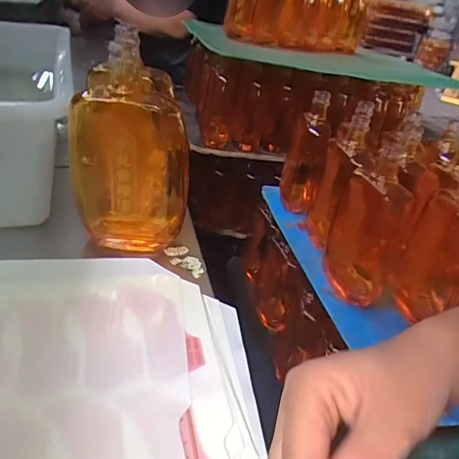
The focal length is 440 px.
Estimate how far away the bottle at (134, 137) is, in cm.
43.3
